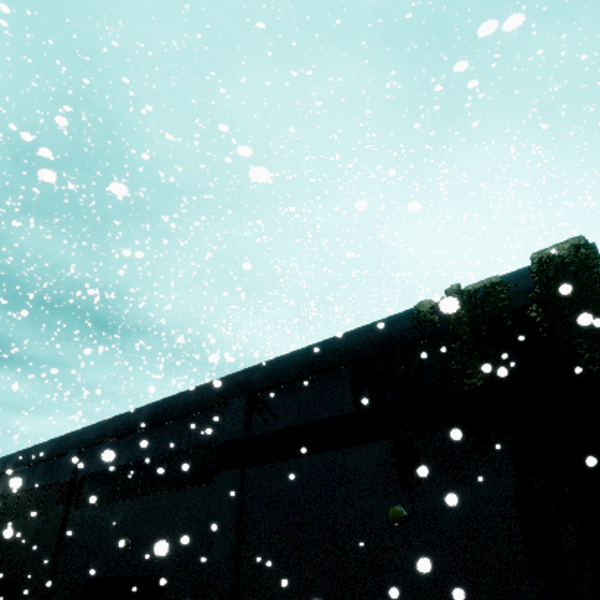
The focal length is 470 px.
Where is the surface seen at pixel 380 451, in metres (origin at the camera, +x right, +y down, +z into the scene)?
(2.12, 3.99, 11.71)

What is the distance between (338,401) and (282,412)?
219cm

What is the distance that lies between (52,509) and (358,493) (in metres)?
17.3

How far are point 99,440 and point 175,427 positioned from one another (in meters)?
5.20

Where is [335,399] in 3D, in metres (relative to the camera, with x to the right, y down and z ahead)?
(1.06, 3.00, 13.46)

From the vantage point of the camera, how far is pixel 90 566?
58.5 ft

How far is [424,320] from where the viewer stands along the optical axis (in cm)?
1231

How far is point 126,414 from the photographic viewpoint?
2035cm

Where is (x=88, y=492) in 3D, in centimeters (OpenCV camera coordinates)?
(-913, 850, 2040)

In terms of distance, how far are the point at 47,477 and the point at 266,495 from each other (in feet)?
49.4

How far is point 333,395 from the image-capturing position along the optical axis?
13562 mm

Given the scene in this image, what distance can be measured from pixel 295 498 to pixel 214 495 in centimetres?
354

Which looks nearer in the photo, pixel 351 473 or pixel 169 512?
pixel 351 473

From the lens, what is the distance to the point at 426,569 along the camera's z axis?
15.6 ft

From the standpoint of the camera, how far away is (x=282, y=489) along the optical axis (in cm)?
1330

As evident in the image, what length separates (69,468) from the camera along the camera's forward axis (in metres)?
21.7

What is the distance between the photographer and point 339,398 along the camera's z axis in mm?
13368

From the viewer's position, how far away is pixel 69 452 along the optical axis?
2228cm

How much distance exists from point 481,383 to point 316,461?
529 cm
